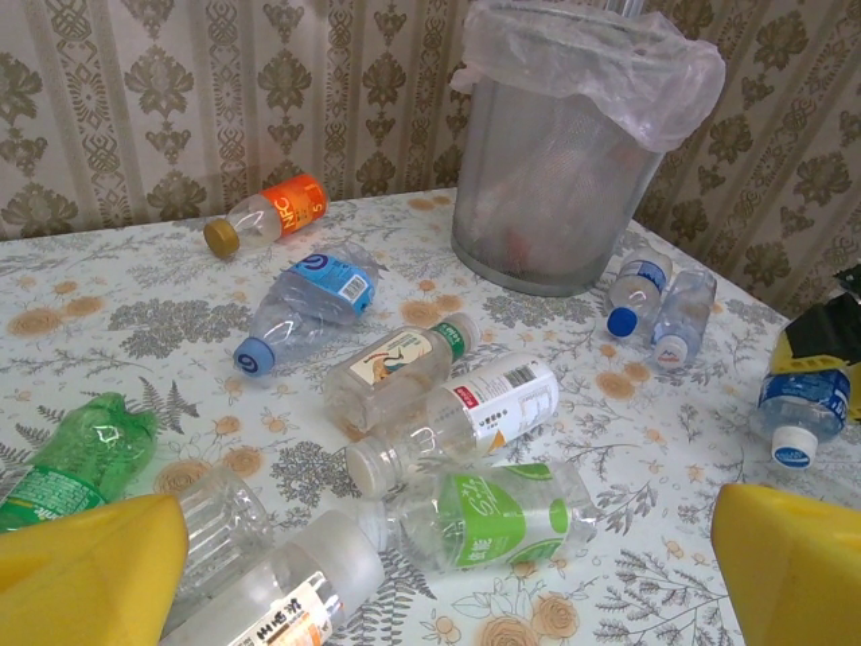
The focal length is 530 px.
[request] Along the camera's left-right direction, which way would the blue-labelled bottle @ (318,296) have to move to get closer to the green-labelled bottle @ (102,444): left or right? Answer in JSON.
[reply] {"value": "left"}
[request] With only the camera's flash lighting them and equally reflective surfaces, which should I tell someone will look dimmer, the blue-labelled bottle @ (318,296) or the green-labelled bottle @ (102,444)? Answer in JSON.
[reply] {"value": "the blue-labelled bottle"}
[request] If this photo were rotated 180 degrees, would the blue-labelled bottle @ (318,296) end up to the left or right of the green-labelled bottle @ (102,444)? Answer in JSON.
[reply] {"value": "left"}
[request] Measuring distance in pixels from the image's bottom edge, which of the green-labelled bottle @ (102,444) or the blue-labelled bottle @ (318,296) is closer? Answer in JSON.
[reply] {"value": "the green-labelled bottle"}
[request] Pushing a blind up over this picture from the bottom, which disappears first: the green-labelled bottle @ (102,444) or the blue-labelled bottle @ (318,296)? Answer in JSON.
[reply] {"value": "the green-labelled bottle"}
